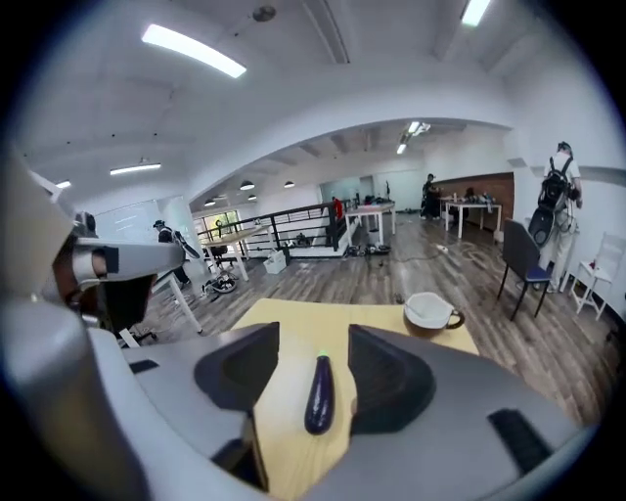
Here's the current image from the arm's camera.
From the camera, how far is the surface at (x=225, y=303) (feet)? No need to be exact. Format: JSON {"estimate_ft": 6}
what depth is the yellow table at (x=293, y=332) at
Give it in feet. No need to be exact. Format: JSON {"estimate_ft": 1}
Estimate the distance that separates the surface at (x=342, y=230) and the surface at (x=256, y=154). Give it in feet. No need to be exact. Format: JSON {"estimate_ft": 9}
